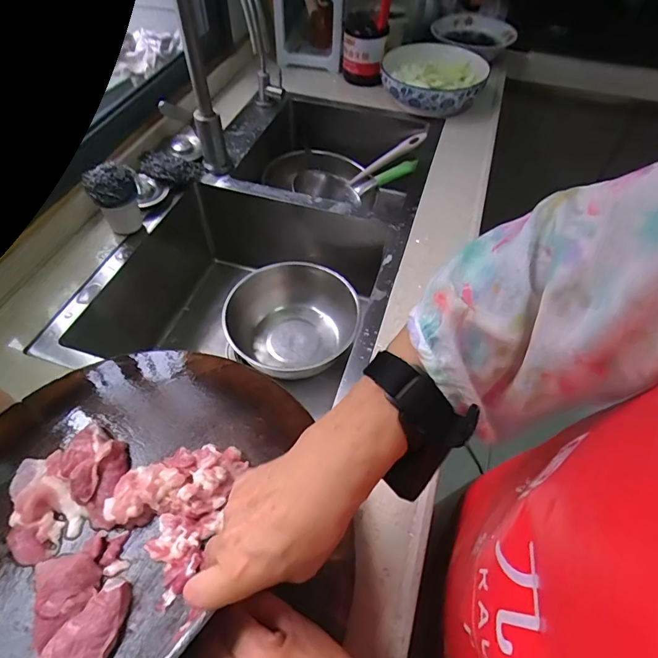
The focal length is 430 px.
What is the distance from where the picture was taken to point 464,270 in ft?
0.88

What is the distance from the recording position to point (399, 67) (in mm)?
1017

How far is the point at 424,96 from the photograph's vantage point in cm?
90.5

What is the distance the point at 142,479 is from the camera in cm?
38.1

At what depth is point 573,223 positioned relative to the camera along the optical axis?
235 mm

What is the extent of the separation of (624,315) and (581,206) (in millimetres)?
77

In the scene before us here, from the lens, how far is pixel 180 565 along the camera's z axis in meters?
0.35

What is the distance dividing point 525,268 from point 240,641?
29.6cm

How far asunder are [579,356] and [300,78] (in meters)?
1.14

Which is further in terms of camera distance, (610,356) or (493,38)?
(493,38)

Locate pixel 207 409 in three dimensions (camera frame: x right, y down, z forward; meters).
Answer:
(-0.126, 0.083, 0.445)

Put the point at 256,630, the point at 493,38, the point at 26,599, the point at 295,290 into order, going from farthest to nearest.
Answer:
1. the point at 493,38
2. the point at 295,290
3. the point at 26,599
4. the point at 256,630

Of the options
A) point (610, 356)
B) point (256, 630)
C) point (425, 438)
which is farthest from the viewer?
point (256, 630)

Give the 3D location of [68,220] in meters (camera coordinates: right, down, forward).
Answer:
(-0.374, -0.156, 0.618)

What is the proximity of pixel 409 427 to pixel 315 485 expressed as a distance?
0.07m

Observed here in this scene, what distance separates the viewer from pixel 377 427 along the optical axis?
10.17 inches

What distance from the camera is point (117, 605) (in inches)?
13.09

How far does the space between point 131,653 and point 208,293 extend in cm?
60.7

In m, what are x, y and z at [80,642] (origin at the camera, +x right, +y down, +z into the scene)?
(-0.181, 0.228, 0.313)

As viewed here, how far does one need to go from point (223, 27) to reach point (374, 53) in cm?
35.0

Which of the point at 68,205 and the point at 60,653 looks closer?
the point at 60,653

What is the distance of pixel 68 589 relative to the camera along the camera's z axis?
1.082ft

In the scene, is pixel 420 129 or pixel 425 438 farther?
pixel 420 129
